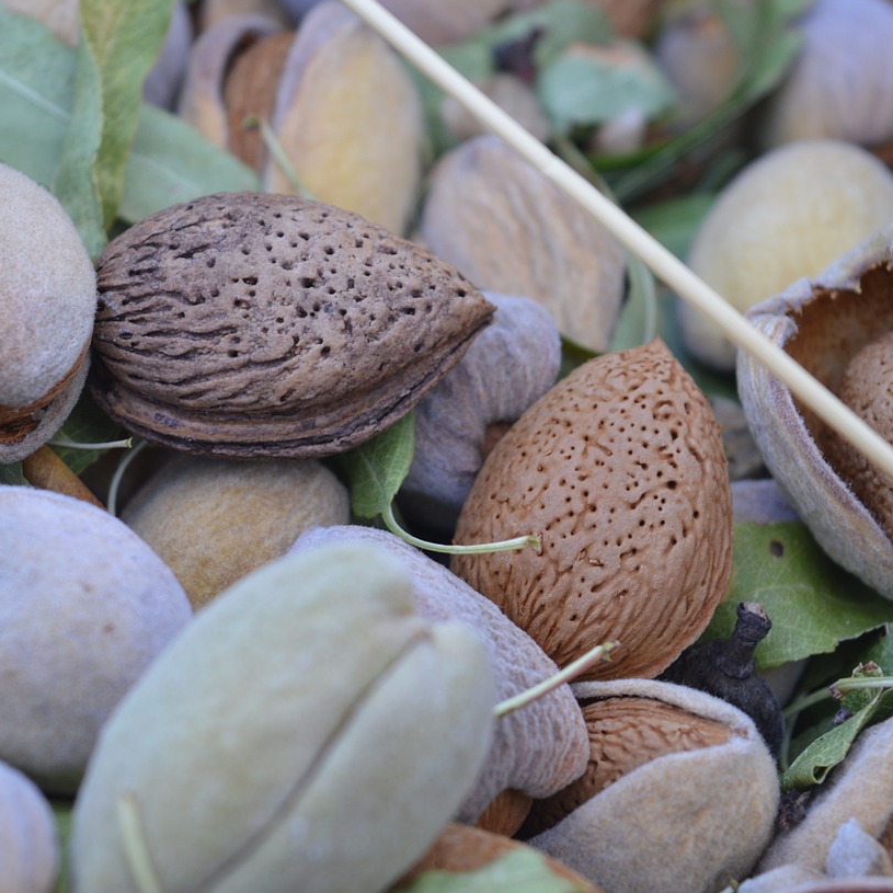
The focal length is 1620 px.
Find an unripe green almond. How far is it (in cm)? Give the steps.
Pixel: (290, 737)
Endpoints: (72, 859), (476, 637)
Apparent size = √((476 − 72)² + (859 − 637)²) = 461 px
Physical size ≈ 3.1 cm
Depth = focal length × physical size / apparent size = 1620 × 3.1 / 461 = 10.9 cm
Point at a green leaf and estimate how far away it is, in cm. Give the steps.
Pixel: (796, 595)
Endpoints: (734, 567), (889, 666)
Apparent size = √((889 − 734)² + (666 − 567)²) = 184 px
Physical size ≈ 1.8 cm
Depth = focal length × physical size / apparent size = 1620 × 1.8 / 184 = 15.8 cm
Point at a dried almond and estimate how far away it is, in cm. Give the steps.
Pixel: (273, 328)
Endpoints: (96, 332), (488, 320)
Apparent size = √((488 − 96)² + (332 − 320)²) = 392 px
Physical size ≈ 3.4 cm
Depth = focal length × physical size / apparent size = 1620 × 3.4 / 392 = 14.1 cm
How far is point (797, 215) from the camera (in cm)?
18.0
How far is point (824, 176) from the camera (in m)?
0.182
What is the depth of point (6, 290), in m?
0.131
